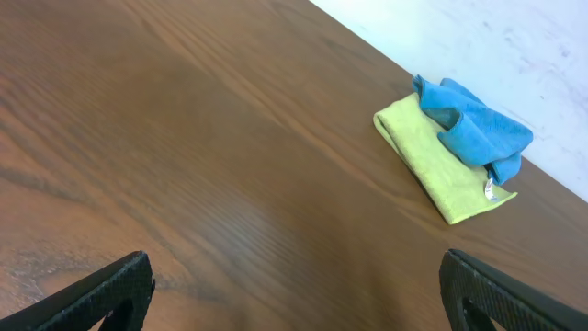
closer_to_gripper the lime-green cloth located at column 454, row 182 or the white tag ... the lime-green cloth
